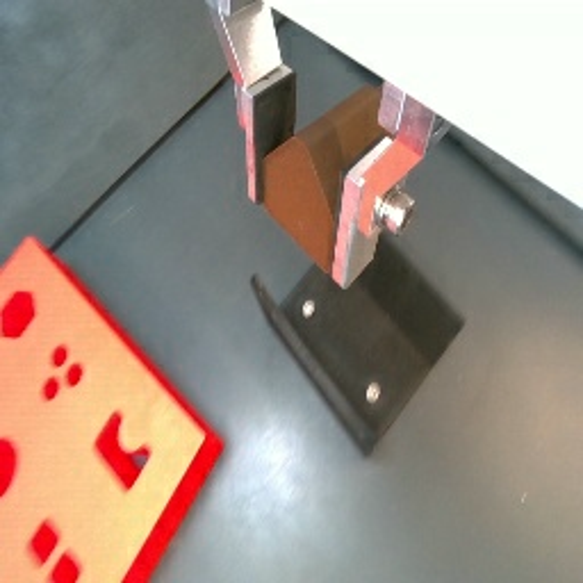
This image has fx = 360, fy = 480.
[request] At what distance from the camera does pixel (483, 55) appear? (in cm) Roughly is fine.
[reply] 6 cm
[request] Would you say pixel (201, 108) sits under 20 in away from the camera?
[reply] yes
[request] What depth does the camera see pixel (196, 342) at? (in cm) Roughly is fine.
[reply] 33 cm
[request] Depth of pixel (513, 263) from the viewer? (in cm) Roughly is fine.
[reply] 31 cm
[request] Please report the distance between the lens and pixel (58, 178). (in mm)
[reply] 364 mm
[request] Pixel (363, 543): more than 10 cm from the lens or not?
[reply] yes
